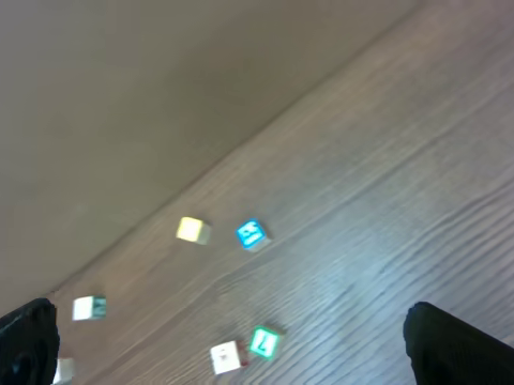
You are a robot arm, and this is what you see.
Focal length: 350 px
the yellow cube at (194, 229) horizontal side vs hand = left
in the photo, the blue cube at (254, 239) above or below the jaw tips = above
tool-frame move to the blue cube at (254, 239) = right by 1.6 cm, down by 17.2 cm, forward by 31.2 cm
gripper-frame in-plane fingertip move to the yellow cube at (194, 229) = left by 6.7 cm, down by 18.0 cm
